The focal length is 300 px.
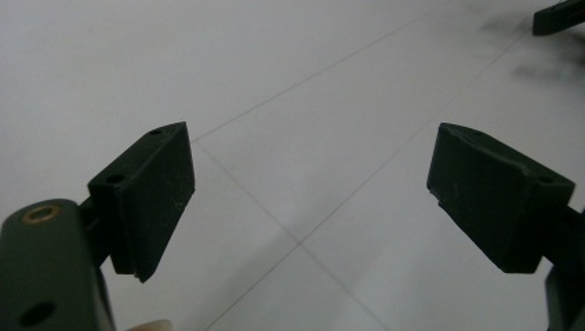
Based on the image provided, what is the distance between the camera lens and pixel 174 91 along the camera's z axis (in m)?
0.212

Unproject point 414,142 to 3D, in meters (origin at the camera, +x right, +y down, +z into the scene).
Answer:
(0.083, -0.016, 0.203)

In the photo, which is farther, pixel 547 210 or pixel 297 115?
pixel 297 115

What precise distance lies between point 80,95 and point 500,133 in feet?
0.978

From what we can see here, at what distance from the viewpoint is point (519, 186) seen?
2.70 inches

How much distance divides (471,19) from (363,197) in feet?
0.957

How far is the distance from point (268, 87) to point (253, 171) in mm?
79

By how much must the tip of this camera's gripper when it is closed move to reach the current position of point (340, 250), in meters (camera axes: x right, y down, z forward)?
(0.019, 0.047, 0.042)

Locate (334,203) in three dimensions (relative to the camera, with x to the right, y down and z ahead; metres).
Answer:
(0.023, 0.021, 0.166)

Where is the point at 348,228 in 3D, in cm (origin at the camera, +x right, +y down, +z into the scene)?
(2.9, 3.3, 15.8)

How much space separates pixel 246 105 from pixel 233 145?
0.038 m

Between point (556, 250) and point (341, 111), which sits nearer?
point (556, 250)

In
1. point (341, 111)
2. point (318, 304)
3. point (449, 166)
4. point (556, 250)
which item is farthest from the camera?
point (341, 111)

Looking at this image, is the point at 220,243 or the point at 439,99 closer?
the point at 220,243

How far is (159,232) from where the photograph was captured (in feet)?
0.259

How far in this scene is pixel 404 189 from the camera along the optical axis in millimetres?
177

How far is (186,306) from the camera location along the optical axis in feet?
0.414

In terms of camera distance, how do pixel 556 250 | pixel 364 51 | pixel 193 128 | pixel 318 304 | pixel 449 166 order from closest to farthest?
1. pixel 556 250
2. pixel 449 166
3. pixel 318 304
4. pixel 193 128
5. pixel 364 51

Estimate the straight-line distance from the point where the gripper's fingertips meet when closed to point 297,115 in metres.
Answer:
0.104

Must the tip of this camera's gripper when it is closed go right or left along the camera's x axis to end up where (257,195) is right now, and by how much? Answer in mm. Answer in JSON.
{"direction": "left", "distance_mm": 24}

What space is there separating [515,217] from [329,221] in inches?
3.81

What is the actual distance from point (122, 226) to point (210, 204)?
0.089 meters

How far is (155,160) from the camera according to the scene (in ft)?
0.255

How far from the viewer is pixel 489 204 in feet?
0.252

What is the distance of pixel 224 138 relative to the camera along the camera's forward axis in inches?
7.38

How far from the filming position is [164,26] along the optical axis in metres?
0.265

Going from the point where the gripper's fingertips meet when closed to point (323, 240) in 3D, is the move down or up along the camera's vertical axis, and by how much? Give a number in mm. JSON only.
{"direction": "down", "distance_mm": 43}
